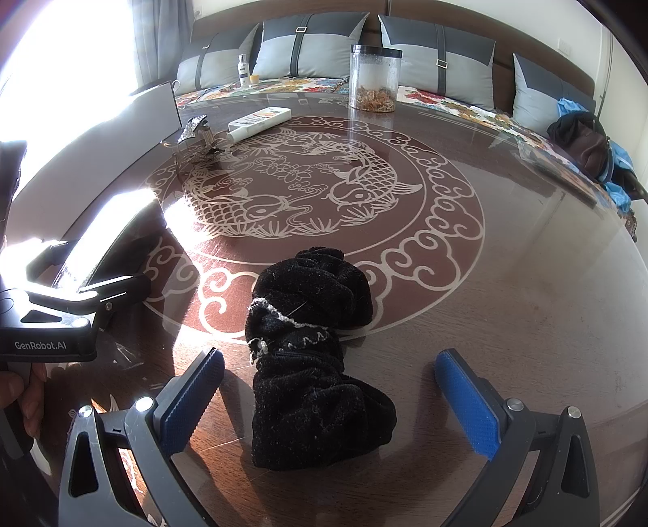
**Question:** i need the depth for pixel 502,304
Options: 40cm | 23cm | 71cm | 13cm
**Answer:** 13cm

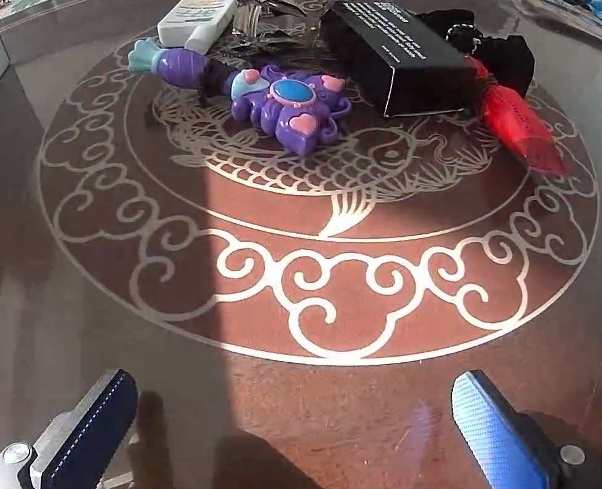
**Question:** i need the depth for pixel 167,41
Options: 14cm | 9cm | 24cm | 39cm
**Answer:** 24cm

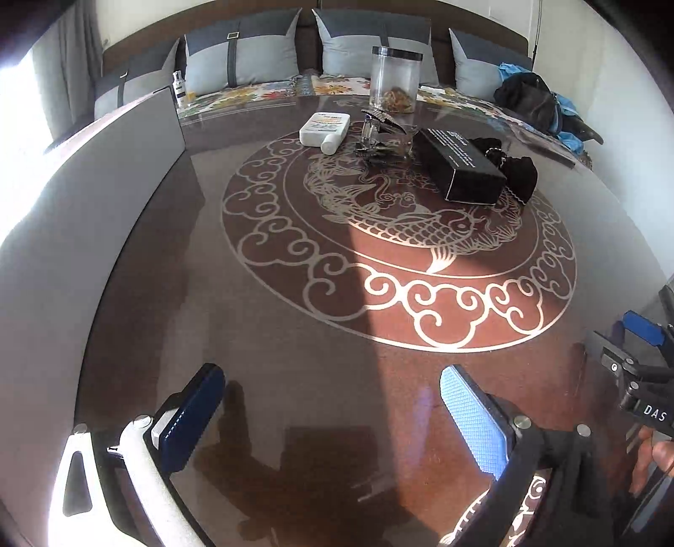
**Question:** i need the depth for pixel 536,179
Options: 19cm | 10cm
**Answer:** 19cm

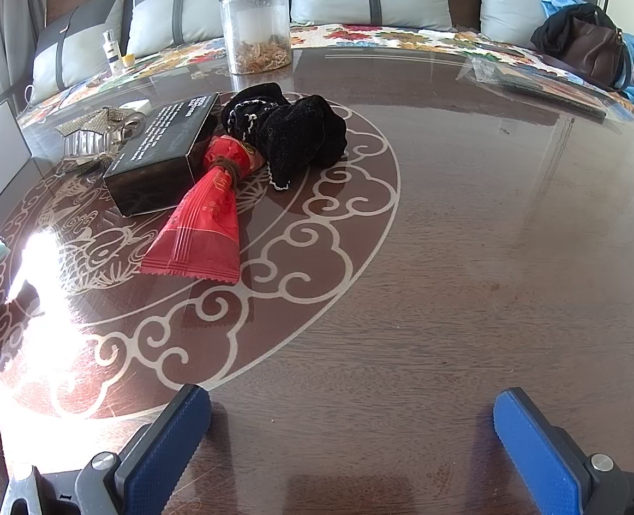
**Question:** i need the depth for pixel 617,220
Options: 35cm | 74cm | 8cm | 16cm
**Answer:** 16cm

